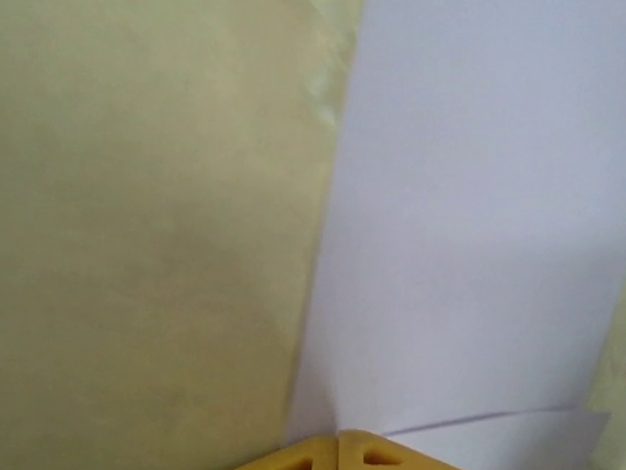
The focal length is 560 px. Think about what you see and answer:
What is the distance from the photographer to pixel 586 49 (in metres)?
0.110

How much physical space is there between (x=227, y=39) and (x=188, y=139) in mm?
12

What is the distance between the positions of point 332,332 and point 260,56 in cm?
4.2

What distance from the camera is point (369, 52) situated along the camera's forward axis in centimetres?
7.7

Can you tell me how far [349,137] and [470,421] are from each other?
7.3 cm

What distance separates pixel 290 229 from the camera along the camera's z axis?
77mm

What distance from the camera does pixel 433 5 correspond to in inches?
3.24

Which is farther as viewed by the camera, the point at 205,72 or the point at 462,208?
the point at 462,208

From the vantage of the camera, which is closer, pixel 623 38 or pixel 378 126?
pixel 378 126

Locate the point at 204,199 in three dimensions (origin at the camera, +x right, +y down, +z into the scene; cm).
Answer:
(-1.3, -0.4, 6.8)

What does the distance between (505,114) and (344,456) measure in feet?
0.210

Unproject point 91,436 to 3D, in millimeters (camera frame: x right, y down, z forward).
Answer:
(-26, 24, 66)

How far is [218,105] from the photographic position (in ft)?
0.216

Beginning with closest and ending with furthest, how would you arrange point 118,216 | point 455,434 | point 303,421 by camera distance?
point 118,216 → point 303,421 → point 455,434

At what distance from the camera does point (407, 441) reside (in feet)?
0.348

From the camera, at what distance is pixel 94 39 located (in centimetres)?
5.6

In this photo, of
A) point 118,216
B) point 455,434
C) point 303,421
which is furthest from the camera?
point 455,434

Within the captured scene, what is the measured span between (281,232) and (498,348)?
65 millimetres

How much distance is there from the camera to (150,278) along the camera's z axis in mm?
66

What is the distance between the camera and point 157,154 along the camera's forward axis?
0.063m

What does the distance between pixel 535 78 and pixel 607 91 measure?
0.092ft

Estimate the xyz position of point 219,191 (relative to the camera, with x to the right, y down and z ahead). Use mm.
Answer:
(-11, -5, 69)

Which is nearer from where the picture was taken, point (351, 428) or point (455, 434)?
point (351, 428)
